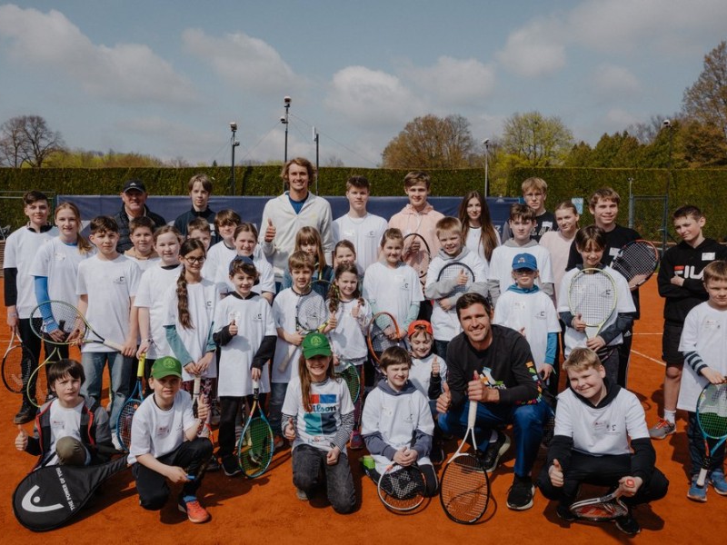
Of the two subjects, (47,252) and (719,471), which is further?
(47,252)

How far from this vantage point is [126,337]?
455 centimetres

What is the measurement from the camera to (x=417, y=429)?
406 centimetres

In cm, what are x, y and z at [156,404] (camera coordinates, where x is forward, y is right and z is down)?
(376, -142, 91)

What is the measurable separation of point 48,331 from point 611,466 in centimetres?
436

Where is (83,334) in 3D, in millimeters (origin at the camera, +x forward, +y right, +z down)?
(4461, -2286, 507)

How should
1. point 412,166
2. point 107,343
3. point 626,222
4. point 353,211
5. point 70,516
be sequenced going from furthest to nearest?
point 412,166 > point 626,222 > point 353,211 > point 107,343 > point 70,516

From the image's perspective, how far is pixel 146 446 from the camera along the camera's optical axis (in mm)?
3650

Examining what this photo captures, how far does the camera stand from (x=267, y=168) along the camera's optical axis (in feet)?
83.8

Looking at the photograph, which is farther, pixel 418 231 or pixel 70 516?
pixel 418 231

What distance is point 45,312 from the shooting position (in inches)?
178

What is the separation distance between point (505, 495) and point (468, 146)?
48847mm

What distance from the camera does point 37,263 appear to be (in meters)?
4.75

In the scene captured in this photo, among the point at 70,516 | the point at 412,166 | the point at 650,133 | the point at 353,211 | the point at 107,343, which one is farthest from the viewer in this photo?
the point at 650,133

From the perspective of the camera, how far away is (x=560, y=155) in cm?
4744

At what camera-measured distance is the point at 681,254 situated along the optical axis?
15.8 feet

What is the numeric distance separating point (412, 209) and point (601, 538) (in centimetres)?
347

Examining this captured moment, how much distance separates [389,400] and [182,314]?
1736 mm

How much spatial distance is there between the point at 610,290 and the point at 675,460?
153 centimetres

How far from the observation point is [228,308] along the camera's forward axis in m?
4.35

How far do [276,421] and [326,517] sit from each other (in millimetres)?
1170

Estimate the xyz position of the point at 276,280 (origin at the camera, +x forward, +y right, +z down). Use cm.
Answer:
(538, -86, 8)

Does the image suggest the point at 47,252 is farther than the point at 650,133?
No
